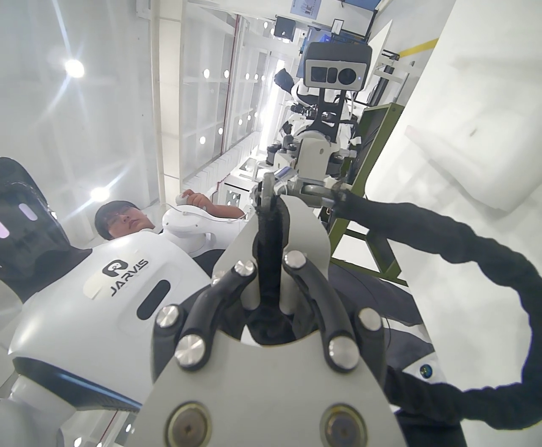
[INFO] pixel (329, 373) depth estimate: 5 centimeters
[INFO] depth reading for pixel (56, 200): 263 centimeters
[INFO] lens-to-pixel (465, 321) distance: 22 centimeters
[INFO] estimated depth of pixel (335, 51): 20 centimeters
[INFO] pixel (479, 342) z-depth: 19 centimeters
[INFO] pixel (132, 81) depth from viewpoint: 315 centimeters
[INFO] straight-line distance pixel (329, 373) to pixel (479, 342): 27 centimeters
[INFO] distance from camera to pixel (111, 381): 25 centimeters
